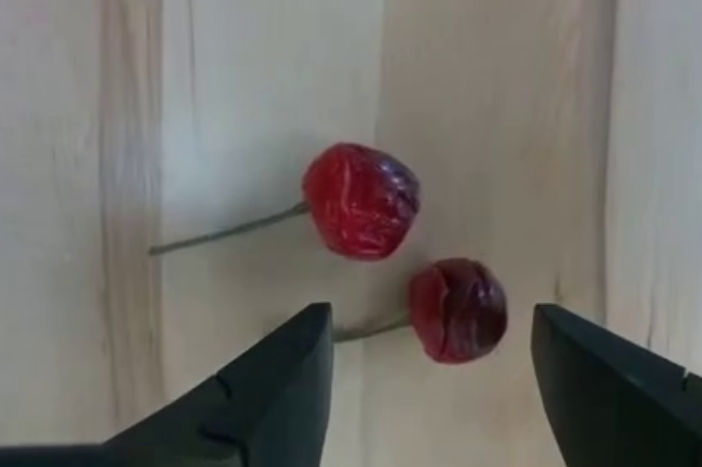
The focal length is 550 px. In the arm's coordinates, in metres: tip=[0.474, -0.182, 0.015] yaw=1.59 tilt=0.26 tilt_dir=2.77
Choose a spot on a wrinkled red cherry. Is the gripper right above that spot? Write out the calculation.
Wrinkled red cherry: at (455, 291)
Where the gripper would land: (448, 324)
Offset right in the picture ≈ 0.001 m
Offset up in the picture ≈ 0.007 m
Picture right, in the arm's axes = (cos(yaw), sin(yaw)) = (cos(1.59), sin(1.59)) = (-0.019, 1.000)
Picture up, in the arm's axes = (-sin(yaw), cos(yaw)) = (-1.000, -0.019)
Move = offset right * picture right + offset up * picture up = 0.001 * (-0.019, 1.000) + 0.007 * (-1.000, -0.019) = (-0.007, 0.001) m
Target = tip + move = (0.474, -0.182) + (-0.007, 0.001) = (0.467, -0.181) m
Length of the move = sqrt((-0.007)^2 + 0.001^2) = 0.007 m
Lined up (within 0.02 m)? 0.007 < 0.02, so yes
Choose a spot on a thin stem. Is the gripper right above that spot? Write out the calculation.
Thin stem: at (290, 212)
Where the gripper would land: (448, 324)
Offset right in the picture ≈ -0.033 m
Offset up in the picture ≈ 0.022 m
Picture right, in the arm's axes = (cos(yaw), sin(yaw)) = (cos(1.59), sin(1.59)) = (-0.019, 1.000)
Picture up, in the arm's axes = (-sin(yaw), cos(yaw)) = (-1.000, -0.019)
Move = offset right * picture right + offset up * picture up = -0.033 * (-0.019, 1.000) + 0.022 * (-1.000, -0.019) = (-0.021, -0.033) m
Target = tip + move = (0.474, -0.182) + (-0.021, -0.033) = (0.453, -0.215) m
Length of the move = sqrt((-0.021)^2 + (-0.033)^2) = 0.039 m
Lined up (within 0.02 m)? 0.039 >= 0.02, so no
